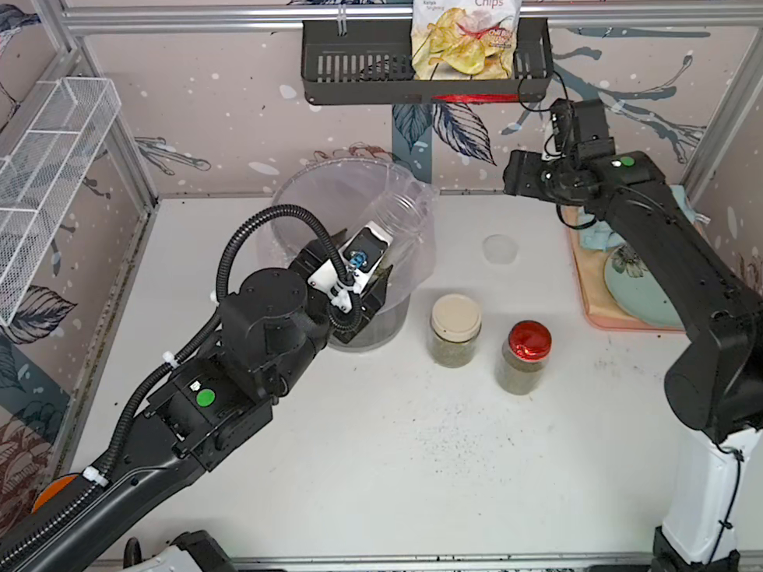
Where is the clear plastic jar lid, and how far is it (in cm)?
(498, 249), 115.4 cm
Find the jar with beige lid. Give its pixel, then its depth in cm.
(455, 317), 91.0 cm
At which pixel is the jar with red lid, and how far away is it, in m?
(527, 342), 0.855 m
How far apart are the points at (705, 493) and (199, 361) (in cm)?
53.5
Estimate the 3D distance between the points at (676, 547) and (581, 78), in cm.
80.2
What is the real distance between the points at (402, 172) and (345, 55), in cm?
24.4
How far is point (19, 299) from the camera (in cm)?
69.1
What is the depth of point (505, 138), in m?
1.201
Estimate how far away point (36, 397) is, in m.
0.898
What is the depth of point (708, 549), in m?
0.627
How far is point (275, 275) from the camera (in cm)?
49.5
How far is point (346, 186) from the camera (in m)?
0.961
